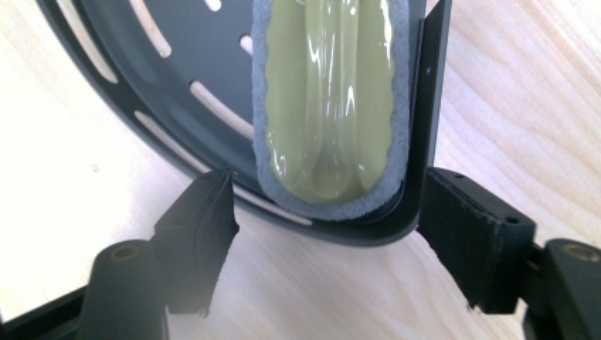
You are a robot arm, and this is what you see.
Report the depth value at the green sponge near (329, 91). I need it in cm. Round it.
I'd estimate 14 cm.
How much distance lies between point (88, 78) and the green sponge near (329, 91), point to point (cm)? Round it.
About 12 cm, straight-line.
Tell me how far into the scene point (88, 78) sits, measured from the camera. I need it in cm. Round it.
Approximately 15 cm.
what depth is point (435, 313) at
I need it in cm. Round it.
Its depth is about 19 cm.
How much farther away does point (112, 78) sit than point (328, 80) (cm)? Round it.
Roughly 4 cm farther from the camera.
